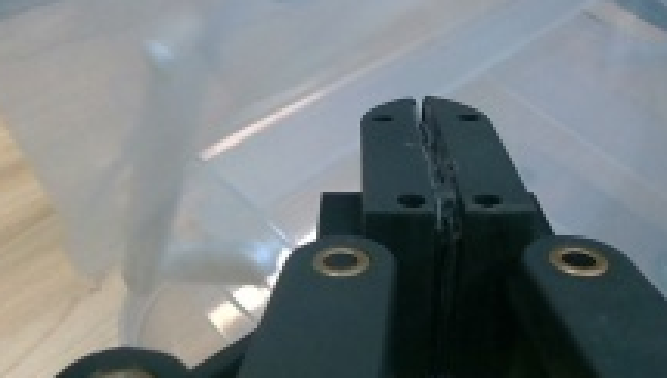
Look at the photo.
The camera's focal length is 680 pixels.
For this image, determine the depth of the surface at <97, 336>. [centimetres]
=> 32.9
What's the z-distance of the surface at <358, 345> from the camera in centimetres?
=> 6.4
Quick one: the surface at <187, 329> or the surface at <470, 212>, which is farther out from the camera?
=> surface at <187, 329>
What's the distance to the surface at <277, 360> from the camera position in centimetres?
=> 6.2
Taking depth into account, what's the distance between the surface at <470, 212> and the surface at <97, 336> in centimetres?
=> 28.6
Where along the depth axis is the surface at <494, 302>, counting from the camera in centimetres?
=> 8.6
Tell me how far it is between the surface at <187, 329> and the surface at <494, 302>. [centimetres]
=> 26.0
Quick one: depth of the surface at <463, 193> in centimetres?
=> 8.6
